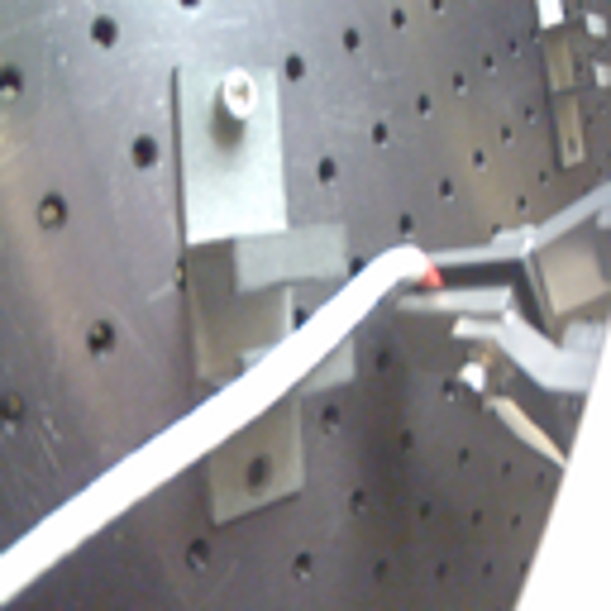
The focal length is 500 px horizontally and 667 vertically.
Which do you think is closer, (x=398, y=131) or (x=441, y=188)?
(x=398, y=131)

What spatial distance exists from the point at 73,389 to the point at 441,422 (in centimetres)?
12.3

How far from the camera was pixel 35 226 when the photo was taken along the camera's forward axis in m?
0.095

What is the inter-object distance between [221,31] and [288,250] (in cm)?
5.1

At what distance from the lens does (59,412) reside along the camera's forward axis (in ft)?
0.325

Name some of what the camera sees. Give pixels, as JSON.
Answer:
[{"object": "grey bracket", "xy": [250, 298]}, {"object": "cable", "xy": [217, 427]}]

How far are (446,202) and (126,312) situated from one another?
11.4 cm

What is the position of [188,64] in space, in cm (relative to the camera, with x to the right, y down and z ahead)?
(-3.0, -4.5, 11.5)

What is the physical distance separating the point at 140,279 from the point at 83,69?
3.9 centimetres

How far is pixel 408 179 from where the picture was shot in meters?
0.160

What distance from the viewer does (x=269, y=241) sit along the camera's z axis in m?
0.099

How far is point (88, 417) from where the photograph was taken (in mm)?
103

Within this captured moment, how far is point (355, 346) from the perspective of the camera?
148 millimetres

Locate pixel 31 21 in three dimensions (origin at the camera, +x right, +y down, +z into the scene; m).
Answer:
(-0.061, -0.048, 0.092)

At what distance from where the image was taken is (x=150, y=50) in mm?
109

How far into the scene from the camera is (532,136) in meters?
0.210

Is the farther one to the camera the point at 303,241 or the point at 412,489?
the point at 412,489

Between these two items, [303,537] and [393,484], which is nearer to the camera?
[303,537]
